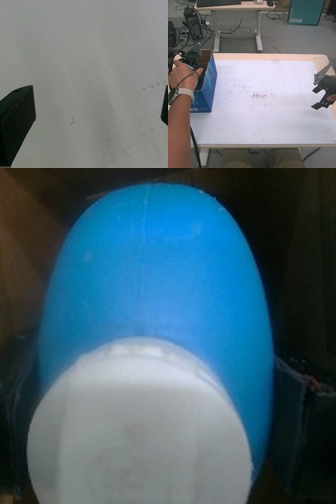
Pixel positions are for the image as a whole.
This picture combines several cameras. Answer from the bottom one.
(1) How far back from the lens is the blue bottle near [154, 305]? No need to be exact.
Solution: 0.07 m
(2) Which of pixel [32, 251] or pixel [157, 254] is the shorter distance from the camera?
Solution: pixel [157, 254]
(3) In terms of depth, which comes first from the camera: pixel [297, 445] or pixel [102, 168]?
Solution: pixel [297, 445]
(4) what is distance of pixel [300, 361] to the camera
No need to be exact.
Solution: 0.08 m
